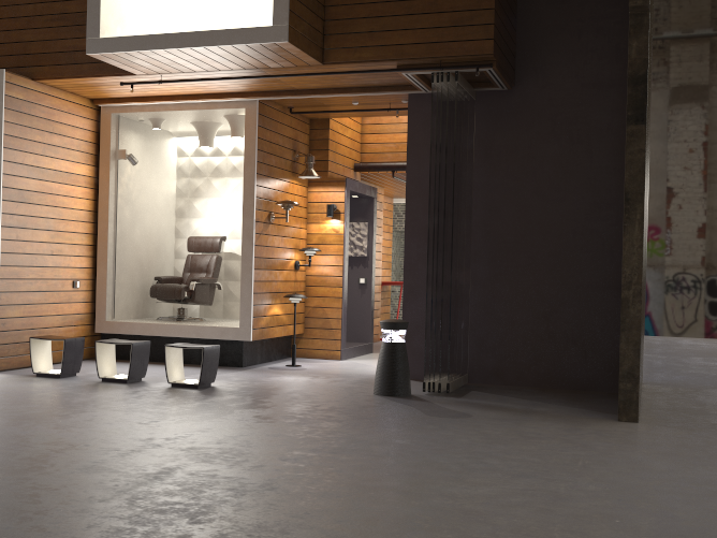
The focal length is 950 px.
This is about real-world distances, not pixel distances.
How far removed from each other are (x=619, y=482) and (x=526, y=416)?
2.42 metres

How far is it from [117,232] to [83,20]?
103 inches

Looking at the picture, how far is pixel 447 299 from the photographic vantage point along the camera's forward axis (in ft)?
29.6

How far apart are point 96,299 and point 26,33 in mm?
3113

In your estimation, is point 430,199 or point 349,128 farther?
point 349,128

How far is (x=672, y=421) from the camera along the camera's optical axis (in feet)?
25.3

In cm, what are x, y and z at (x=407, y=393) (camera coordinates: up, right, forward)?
(-114, 44, 870)

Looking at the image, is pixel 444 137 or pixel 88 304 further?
pixel 88 304

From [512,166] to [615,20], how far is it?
1.72 meters

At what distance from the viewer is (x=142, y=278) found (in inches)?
467

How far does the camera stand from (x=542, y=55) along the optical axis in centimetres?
978

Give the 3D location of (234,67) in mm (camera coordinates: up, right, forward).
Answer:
(1946, -1196, 9124)

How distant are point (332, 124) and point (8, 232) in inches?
175

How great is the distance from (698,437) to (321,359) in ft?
19.5

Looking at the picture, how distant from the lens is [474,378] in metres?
9.94

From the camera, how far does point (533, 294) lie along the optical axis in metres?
9.77

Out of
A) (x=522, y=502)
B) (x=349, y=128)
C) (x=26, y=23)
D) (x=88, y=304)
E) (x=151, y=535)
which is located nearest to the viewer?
(x=151, y=535)

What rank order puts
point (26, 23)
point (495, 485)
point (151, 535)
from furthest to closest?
point (26, 23) → point (495, 485) → point (151, 535)

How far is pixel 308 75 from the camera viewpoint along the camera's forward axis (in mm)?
9099

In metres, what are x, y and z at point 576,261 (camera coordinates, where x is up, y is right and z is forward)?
(0.07, 2.18, 9.66)

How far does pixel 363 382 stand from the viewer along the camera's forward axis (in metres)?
9.66

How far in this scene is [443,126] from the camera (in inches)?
353

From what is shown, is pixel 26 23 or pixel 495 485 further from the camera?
pixel 26 23
